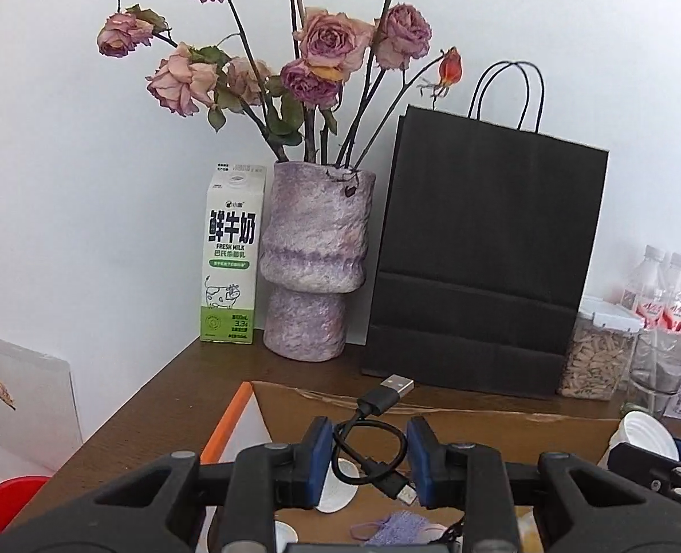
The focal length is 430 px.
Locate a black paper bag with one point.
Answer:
[488, 248]

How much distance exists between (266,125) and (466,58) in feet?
0.978

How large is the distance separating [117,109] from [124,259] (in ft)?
0.841

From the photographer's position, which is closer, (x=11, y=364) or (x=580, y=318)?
(x=580, y=318)

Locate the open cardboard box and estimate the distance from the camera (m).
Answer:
(488, 430), 0.313 m

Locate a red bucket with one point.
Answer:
(0,512)

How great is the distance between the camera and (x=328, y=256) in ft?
1.617

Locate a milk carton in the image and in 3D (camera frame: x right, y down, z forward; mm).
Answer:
[229,258], at (-142, -25, 536)

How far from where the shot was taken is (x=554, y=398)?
500 mm

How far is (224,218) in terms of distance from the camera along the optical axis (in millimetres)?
524

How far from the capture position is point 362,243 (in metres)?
0.522

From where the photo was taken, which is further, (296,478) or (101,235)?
(101,235)

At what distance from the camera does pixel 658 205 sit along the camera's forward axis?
20.92 inches

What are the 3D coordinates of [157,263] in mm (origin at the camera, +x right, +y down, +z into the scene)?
(-299, -26, 656)

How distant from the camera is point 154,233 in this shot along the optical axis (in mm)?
646

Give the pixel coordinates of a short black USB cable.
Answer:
(374, 425)

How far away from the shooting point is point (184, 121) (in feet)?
1.981

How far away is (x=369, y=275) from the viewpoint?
56.4cm

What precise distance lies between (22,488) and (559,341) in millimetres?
1101

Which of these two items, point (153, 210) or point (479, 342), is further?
point (153, 210)

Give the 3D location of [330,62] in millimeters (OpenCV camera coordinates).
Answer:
(-13, -205, 372)

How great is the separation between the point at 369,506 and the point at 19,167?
0.857m
